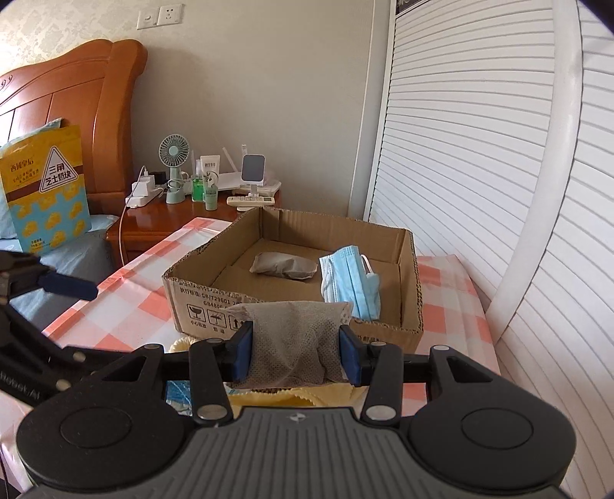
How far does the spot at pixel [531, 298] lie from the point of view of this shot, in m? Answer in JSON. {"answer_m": 0.286}
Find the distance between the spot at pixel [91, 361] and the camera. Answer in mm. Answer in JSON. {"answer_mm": 118}
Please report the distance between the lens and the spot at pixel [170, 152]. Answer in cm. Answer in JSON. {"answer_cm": 76.3}
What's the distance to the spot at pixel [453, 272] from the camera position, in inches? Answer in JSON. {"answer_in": 18.2}
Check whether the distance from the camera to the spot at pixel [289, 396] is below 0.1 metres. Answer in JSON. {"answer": false}
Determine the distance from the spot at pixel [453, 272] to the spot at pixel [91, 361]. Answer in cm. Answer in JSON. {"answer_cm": 52.3}
